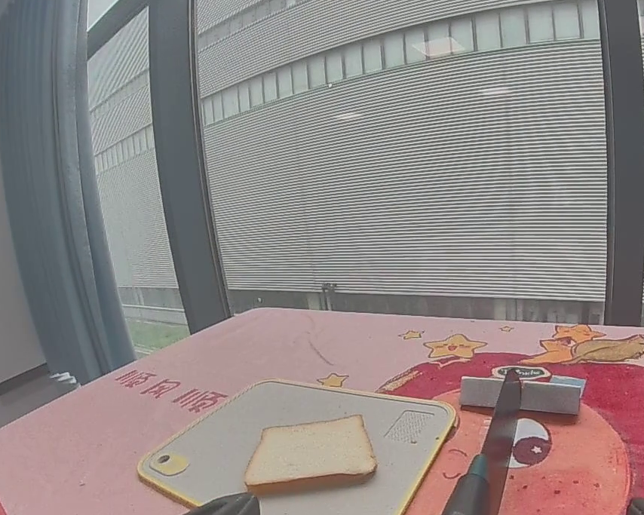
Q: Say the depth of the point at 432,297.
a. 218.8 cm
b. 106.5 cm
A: b. 106.5 cm
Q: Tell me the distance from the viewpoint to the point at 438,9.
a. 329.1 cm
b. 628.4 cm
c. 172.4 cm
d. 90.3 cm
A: d. 90.3 cm
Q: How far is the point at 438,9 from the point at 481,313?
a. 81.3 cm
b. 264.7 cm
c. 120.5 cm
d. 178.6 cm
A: a. 81.3 cm
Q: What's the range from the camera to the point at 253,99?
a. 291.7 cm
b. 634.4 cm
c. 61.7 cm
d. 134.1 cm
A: d. 134.1 cm
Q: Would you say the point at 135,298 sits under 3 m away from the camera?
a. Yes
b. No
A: a. Yes
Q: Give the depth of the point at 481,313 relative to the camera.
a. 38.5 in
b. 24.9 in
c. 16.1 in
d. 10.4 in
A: a. 38.5 in
